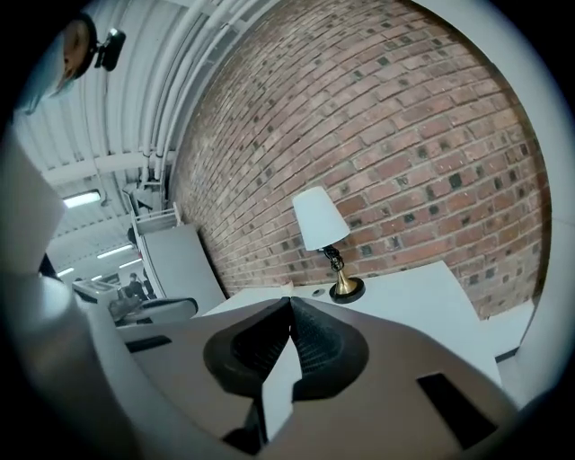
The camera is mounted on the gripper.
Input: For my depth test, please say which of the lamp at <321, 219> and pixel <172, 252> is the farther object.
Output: pixel <172, 252>
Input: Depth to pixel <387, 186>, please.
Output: 36.9 centimetres
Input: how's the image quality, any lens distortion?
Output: It's a strongly distorted fisheye view with dark corners and a slightly soft, hazy look.
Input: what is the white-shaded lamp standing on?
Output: It's standing on a white tabletop in front of a brick wall.
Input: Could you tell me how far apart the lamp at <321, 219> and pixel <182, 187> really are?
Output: 187.0 centimetres
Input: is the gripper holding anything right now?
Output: No, there's no clear object held between the black fingers.
